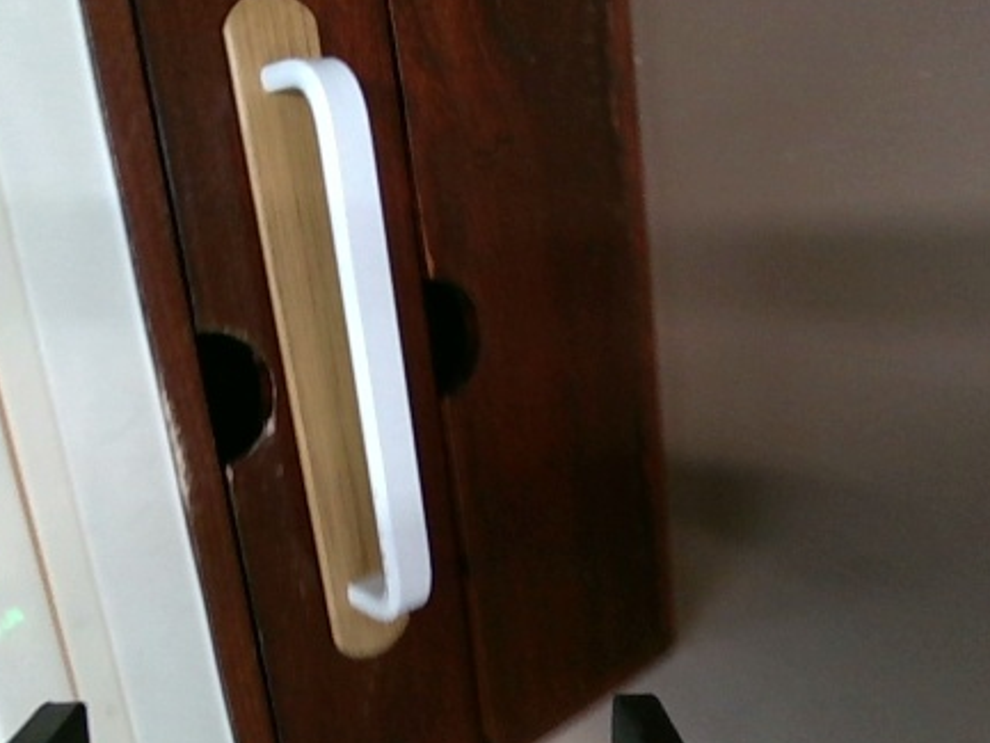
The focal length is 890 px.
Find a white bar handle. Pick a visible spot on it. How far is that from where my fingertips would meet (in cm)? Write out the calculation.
Where the fingertips would meet: pixel (345, 668), depth: about 16.3 cm
White bar handle: pixel (396, 590), depth: about 26.6 cm
Ahead = object depth - fingertip depth = 26.6 - 16.3 = 10.3 cm
Right of the fingertips: about 0.8 cm
Down from the fingertips: about 0.9 cm
Straight-line distance = sqrt(ahead^2 + right^2 + down^2) = sqrt(10.3^2 + 0.8^2 + 0.9^2) = 10.4 cm
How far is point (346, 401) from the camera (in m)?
0.277
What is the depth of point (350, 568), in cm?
28.9
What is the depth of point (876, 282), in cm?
27.5
